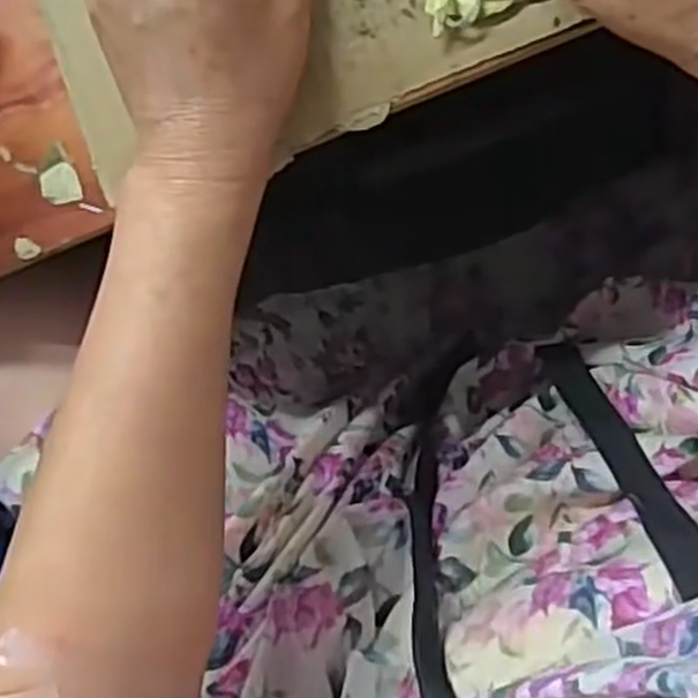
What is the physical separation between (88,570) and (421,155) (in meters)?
0.622

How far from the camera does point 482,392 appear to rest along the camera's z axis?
22.44 inches

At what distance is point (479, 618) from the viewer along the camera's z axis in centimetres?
40.4

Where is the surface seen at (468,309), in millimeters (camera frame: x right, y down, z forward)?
(95, -33, 701)

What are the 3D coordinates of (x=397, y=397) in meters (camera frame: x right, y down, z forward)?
(0.032, 0.027, 0.569)

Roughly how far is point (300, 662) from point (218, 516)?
0.112 m

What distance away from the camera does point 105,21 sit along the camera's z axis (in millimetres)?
327

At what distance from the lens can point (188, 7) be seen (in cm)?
30.2

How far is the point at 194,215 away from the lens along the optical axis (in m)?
0.327

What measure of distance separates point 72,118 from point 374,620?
0.873ft

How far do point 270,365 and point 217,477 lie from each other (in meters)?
0.191

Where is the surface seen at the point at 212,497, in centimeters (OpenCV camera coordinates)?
(-4.9, 5.4, 35.3)

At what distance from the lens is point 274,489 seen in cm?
46.5

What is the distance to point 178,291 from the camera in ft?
1.080

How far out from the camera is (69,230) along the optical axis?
39.3cm

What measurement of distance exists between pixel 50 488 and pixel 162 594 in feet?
0.176

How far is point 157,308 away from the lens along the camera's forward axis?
32.8cm
